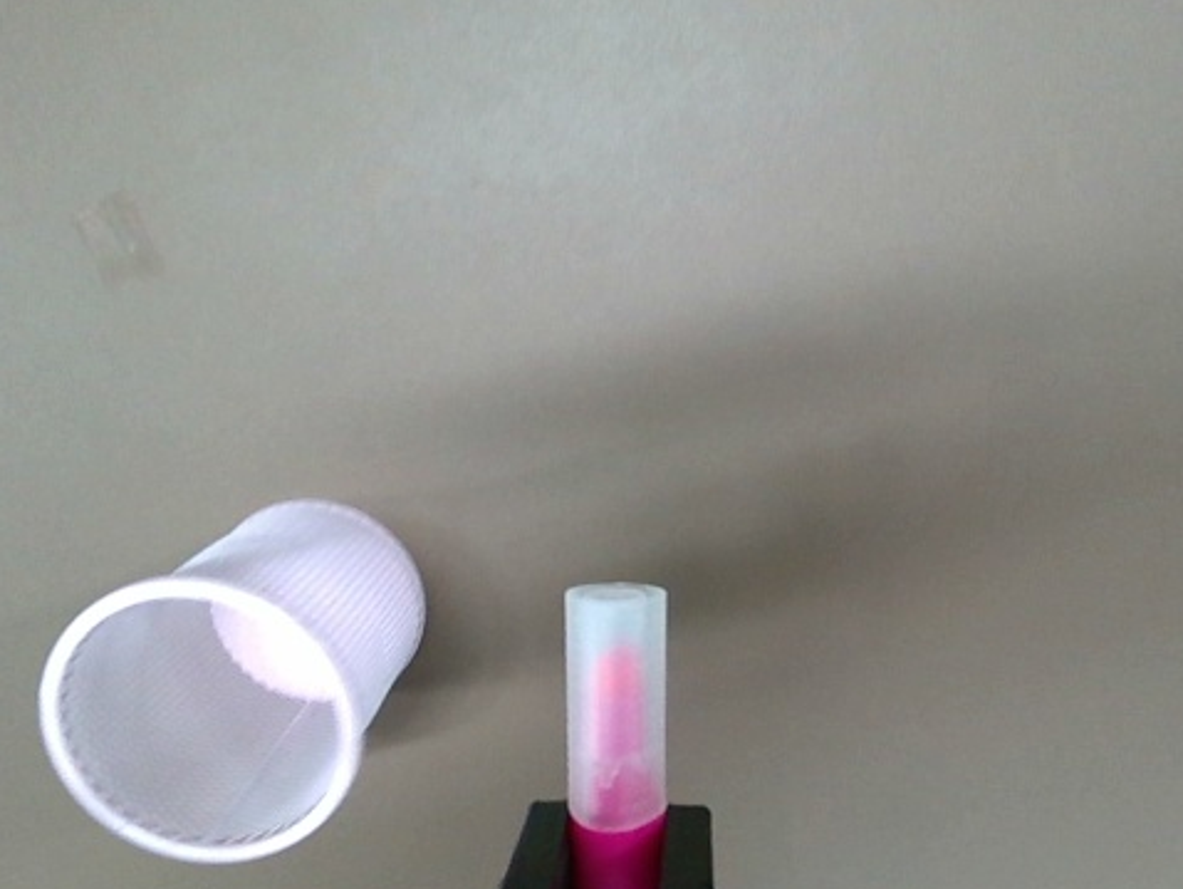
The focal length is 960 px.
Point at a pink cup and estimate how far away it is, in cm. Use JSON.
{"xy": [223, 687], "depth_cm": 35.5}
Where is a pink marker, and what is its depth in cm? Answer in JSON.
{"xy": [617, 711], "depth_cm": 14.2}
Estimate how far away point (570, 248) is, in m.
0.332
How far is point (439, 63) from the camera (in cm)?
31.4
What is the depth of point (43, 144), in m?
0.319
